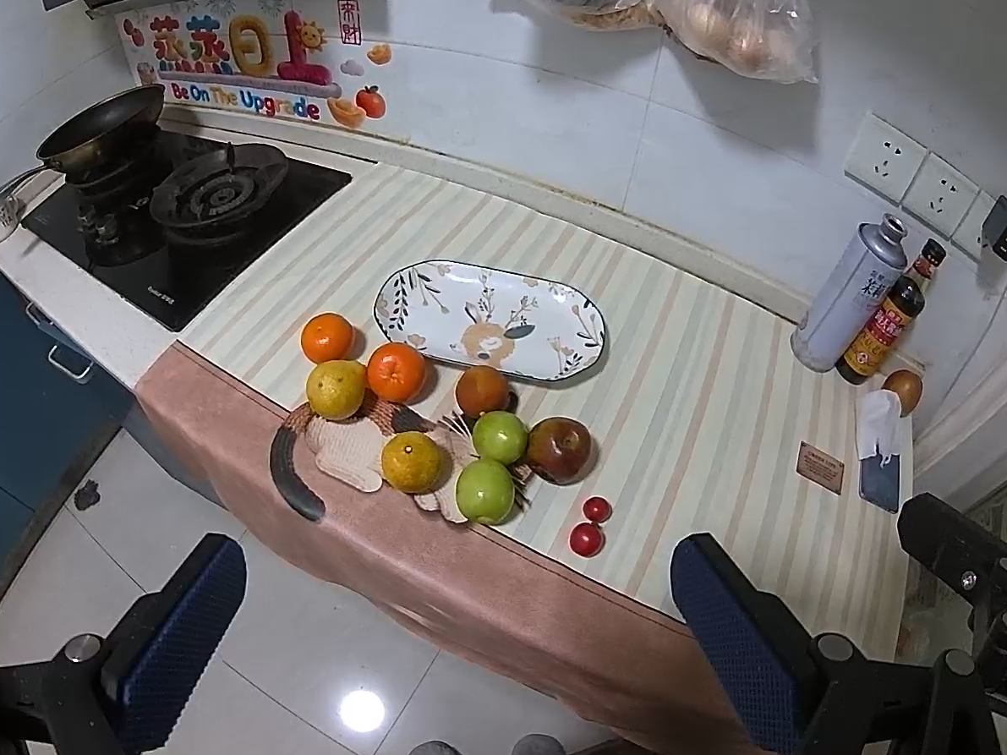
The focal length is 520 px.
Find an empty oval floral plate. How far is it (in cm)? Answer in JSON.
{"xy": [491, 320], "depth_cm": 63.9}
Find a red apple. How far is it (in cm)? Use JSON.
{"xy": [560, 450], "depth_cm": 48.9}
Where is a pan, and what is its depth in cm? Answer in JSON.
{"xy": [115, 128], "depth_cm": 74.2}
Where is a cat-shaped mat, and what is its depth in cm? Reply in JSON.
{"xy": [352, 456], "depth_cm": 54.0}
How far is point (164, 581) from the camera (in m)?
1.173
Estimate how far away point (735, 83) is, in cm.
47.5
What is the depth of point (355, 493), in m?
0.515
